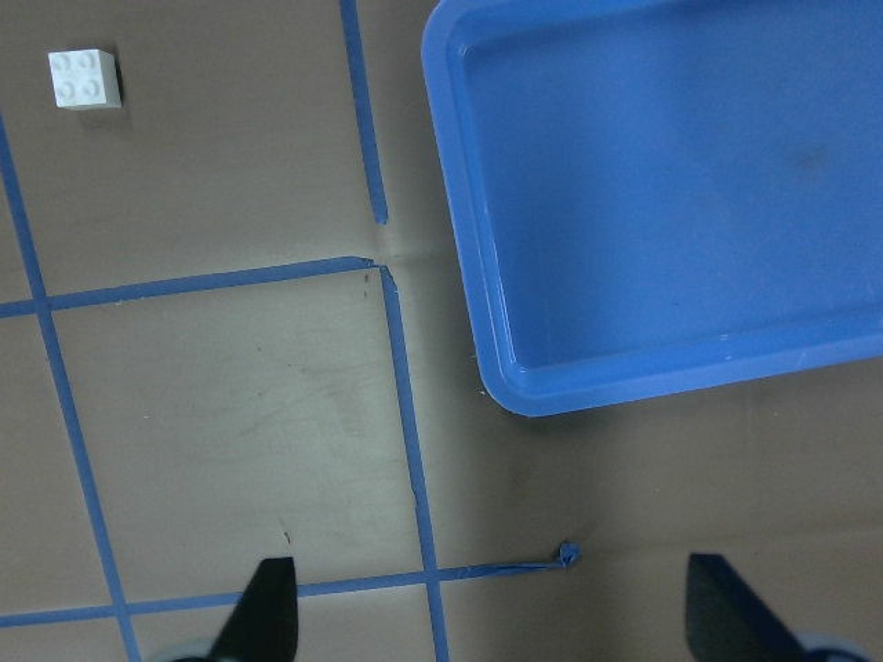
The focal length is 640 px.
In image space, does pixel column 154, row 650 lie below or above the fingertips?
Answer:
below
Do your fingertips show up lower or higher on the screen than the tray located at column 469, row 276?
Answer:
lower
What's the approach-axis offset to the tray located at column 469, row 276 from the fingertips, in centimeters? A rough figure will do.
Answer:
approx. 25 cm
